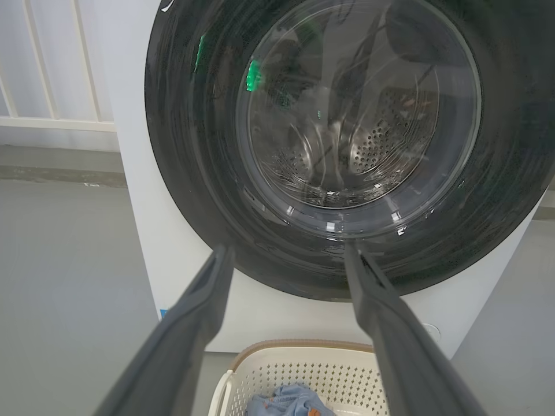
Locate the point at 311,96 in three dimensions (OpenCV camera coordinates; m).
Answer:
(0.041, -0.137, 0.348)

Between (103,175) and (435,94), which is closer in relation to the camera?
(435,94)

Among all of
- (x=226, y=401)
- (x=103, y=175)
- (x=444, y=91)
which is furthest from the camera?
(x=103, y=175)

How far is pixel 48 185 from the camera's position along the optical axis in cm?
113.7

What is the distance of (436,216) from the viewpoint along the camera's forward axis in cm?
36.3

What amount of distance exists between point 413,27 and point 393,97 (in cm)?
7.8

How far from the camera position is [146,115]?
0.306 meters

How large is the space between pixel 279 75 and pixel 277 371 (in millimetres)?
440

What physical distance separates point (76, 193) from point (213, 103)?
3.361 ft

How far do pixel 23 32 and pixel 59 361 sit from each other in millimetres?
1049

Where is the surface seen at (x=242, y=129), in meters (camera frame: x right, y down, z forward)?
(-0.042, -0.094, 0.347)

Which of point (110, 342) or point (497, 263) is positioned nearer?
point (497, 263)

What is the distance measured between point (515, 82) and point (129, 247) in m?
0.902

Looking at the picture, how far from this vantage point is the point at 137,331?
1.994 feet

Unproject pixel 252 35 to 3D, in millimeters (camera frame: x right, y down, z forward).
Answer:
(-25, -175, 288)

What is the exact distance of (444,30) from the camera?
0.271 m

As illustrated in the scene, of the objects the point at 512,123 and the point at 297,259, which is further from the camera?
the point at 297,259

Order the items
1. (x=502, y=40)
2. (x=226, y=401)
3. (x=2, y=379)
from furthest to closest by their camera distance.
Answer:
(x=2, y=379) → (x=226, y=401) → (x=502, y=40)

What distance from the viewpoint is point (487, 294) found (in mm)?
456

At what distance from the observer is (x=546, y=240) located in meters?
0.951

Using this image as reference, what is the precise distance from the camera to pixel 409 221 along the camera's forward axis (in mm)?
383

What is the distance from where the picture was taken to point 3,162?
1138 millimetres

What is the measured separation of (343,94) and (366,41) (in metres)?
0.063
